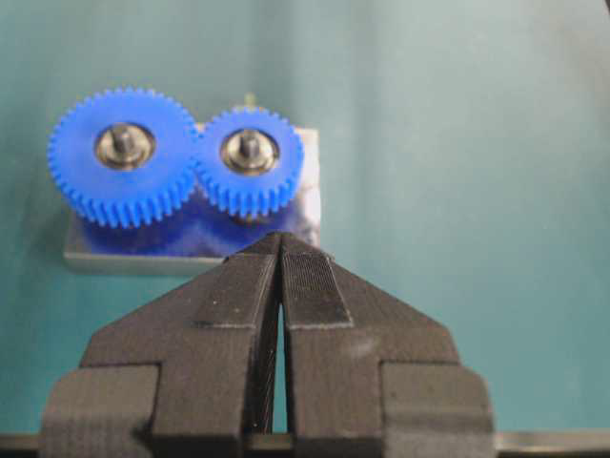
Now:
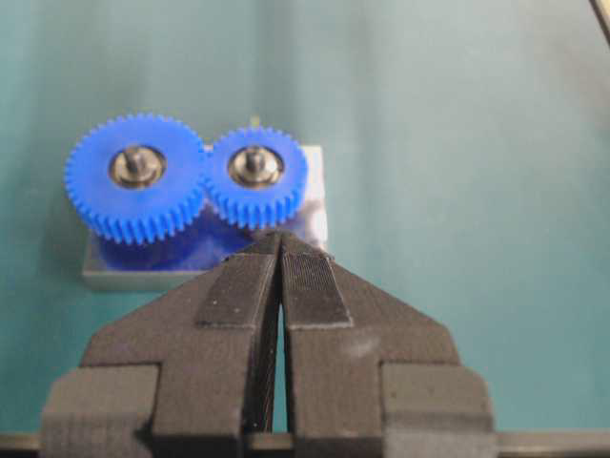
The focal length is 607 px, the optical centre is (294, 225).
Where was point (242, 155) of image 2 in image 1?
[236, 138]
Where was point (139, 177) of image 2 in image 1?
[127, 158]
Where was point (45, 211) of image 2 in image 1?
[26, 187]
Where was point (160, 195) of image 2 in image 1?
[148, 177]
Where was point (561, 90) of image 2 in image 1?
[564, 81]
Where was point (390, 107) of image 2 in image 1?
[389, 92]
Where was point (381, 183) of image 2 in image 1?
[377, 171]
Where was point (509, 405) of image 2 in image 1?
[500, 405]
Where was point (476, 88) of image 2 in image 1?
[477, 76]
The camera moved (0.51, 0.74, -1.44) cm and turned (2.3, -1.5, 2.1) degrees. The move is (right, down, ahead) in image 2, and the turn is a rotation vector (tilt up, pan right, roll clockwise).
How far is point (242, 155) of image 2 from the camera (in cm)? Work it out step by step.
In image 1: (236, 138)
Lens distortion: small
With the camera's turn undone = (236, 138) rotated by (-2.3, 1.5, -2.1) degrees = (250, 165)
Parallax in y = 165 − 155 = 10 px
Pixels from centre = 165 − 225 = -60 px
Depth = (focal length × move down − pixels from centre × move ahead) ÷ parallax = (607 × 0.74 − (-60) × (-1.44)) ÷ 10 = (449.18 − 86.4) ÷ 10 = 362.78 ÷ 10 = 36.3 cm
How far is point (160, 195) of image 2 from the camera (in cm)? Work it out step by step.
In image 1: (148, 177)
Lens distortion: small
With the camera's turn undone = (148, 177) rotated by (-2.3, 1.5, -2.1) degrees = (164, 207)
Parallax in y = 207 − 195 = 12 px
Pixels from centre = 207 − 225 = -18 px
Depth = (focal length × move down − pixels from centre × move ahead) ÷ parallax = (607 × 0.74 − (-18) × (-1.44)) ÷ 12 = (449.18 − 25.92) ÷ 12 = 423.26 ÷ 12 = 35.3 cm
